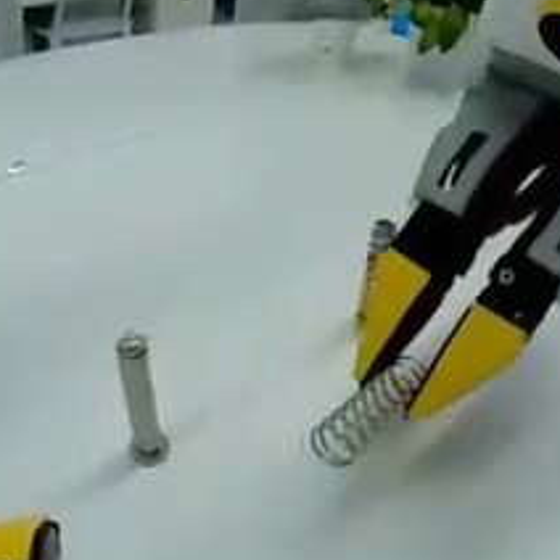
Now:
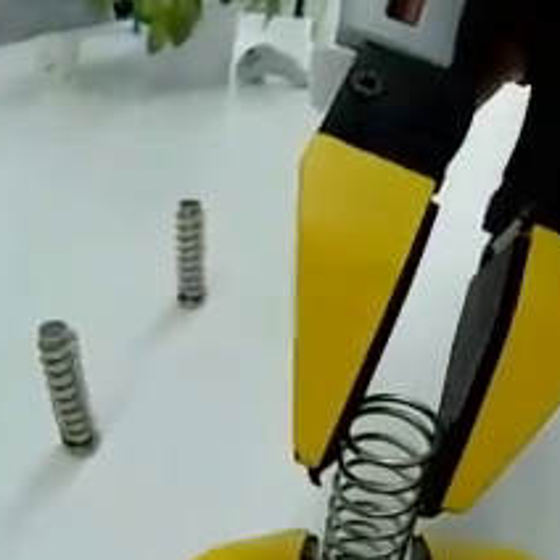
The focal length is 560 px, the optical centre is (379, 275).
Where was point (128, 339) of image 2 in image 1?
hidden
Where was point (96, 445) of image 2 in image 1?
hidden
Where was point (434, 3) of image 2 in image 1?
moved
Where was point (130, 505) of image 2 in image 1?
hidden
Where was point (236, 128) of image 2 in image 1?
hidden
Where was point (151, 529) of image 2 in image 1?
hidden
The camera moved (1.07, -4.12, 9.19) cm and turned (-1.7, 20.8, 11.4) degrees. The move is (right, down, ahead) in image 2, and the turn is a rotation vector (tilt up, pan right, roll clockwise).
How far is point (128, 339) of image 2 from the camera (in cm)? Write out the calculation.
In image 1: hidden, so can't triangulate
Depth ≈ 25.5 cm
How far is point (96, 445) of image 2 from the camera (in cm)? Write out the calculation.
In image 1: hidden, so can't triangulate
Depth ≈ 19.5 cm
